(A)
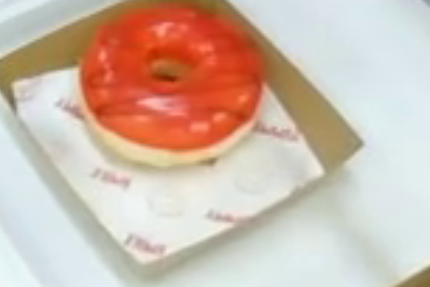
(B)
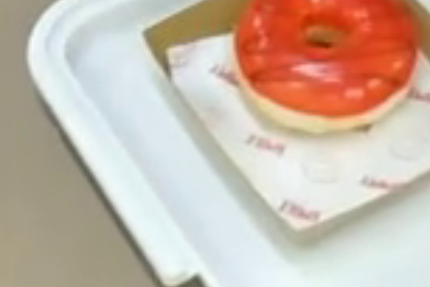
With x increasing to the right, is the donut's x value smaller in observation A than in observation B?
yes

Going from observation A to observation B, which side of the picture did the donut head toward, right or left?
right

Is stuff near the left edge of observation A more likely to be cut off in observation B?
no

